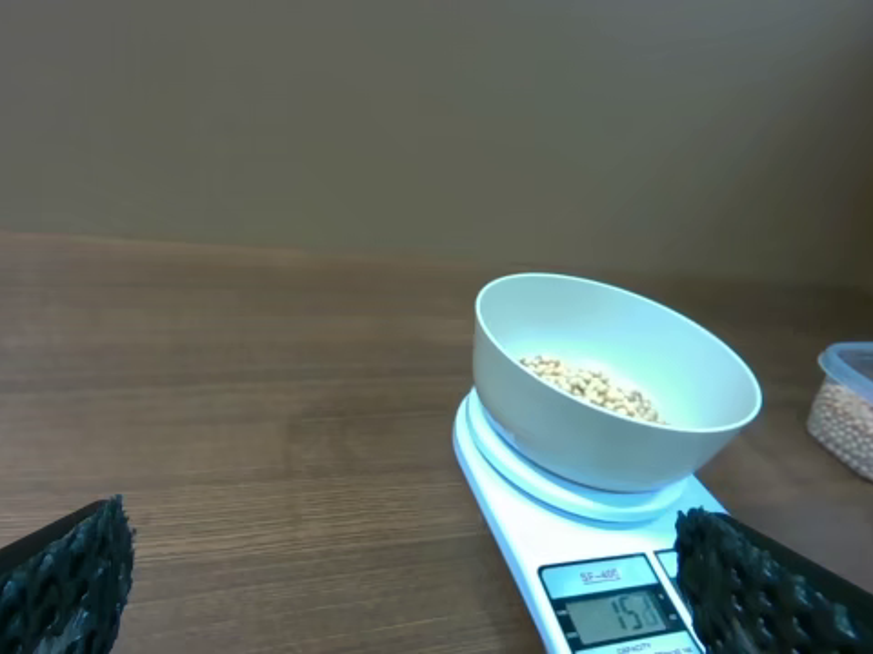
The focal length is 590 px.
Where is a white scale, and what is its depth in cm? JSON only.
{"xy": [586, 538], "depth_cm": 31.2}
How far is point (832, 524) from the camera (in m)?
0.40
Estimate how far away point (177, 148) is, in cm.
53.4
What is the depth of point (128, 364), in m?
0.40
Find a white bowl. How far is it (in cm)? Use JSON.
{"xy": [561, 317], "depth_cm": 41.9}
